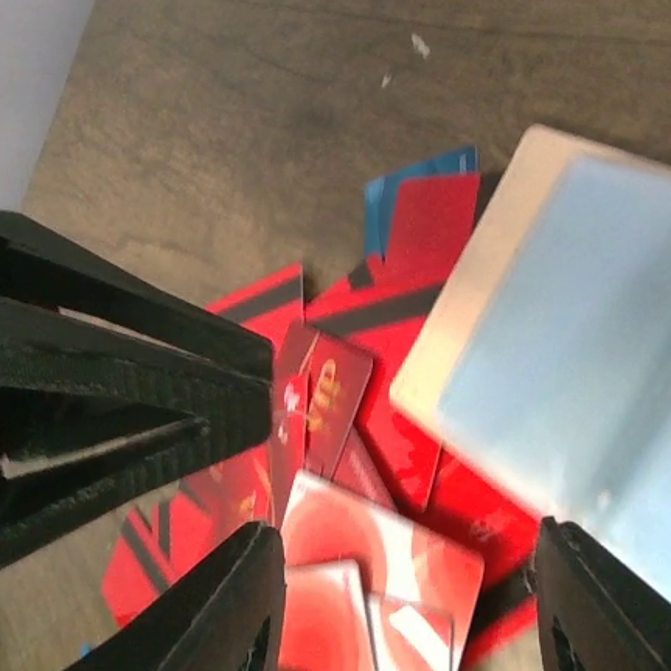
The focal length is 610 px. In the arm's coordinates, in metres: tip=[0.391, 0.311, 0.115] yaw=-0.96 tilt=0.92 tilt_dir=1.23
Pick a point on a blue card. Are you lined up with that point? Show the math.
Blue card: pixel (462, 160)
Spot straight below the gripper: (602, 537)
Gap right in the picture: about -0.044 m
Gap up in the picture: about 0.131 m
Picture right, in the arm's axes = (cos(yaw), sin(yaw)) = (cos(-0.96), sin(-0.96)) = (0.574, -0.819)
Picture up, in the arm's axes = (-sin(yaw), cos(yaw)) = (0.819, 0.574)
Move = gap right * picture right + gap up * picture up = -0.044 * (0.574, -0.819) + 0.131 * (0.819, 0.574) = (0.082, 0.111) m
Goal = tip + move = (0.391, 0.311) + (0.082, 0.111) = (0.473, 0.422) m
Length of the move = sqrt(0.082^2 + 0.111^2) = 0.138 m
Lined up (within 0.02 m)? 0.138 >= 0.02, so no
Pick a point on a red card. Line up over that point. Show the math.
Red card: pixel (435, 207)
Spot straight below the gripper: (602, 537)
Gap right in the picture: about -0.054 m
Gap up in the picture: about 0.115 m
Picture right, in the arm's axes = (cos(yaw), sin(yaw)) = (cos(-0.96), sin(-0.96)) = (0.574, -0.819)
Picture up, in the arm's axes = (-sin(yaw), cos(yaw)) = (0.819, 0.574)
Move = gap right * picture right + gap up * picture up = -0.054 * (0.574, -0.819) + 0.115 * (0.819, 0.574) = (0.063, 0.110) m
Goal = tip + move = (0.391, 0.311) + (0.063, 0.110) = (0.454, 0.421) m
Length of the move = sqrt(0.063^2 + 0.110^2) = 0.127 m
Lined up already (within 0.02 m)? 0.127 >= 0.02, so no
